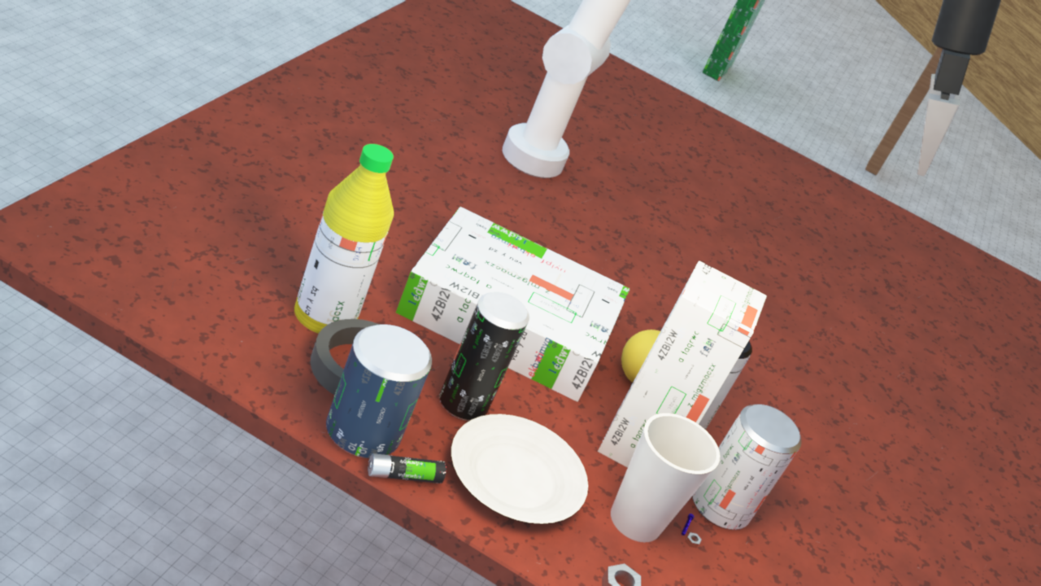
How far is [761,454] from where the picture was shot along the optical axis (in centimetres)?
117.1

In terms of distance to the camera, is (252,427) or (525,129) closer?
(252,427)

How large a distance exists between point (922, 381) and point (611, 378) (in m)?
0.482

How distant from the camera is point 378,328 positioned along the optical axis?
3.671 feet

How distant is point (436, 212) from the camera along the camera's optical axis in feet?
4.941

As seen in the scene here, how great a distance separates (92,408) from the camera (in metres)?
1.919

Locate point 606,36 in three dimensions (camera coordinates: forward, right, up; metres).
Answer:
(1.556, 0.110, 0.329)

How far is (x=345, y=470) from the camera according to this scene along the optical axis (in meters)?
1.125

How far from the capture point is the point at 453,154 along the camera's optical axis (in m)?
1.631

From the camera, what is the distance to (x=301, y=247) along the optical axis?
135.8 centimetres

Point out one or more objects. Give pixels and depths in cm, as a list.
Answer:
- plate (520, 468): 119.6 cm
- nut (694, 540): 120.6 cm

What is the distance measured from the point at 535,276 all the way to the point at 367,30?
64.5 cm

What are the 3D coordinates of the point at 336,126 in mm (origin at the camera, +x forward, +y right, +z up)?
(1583, -240, 217)

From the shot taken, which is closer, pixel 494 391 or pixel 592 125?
pixel 494 391

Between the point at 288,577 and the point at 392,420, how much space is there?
2.569ft

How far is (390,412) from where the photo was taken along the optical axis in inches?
43.42

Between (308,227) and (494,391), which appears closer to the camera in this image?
(494,391)

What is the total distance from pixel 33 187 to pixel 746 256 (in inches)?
54.23
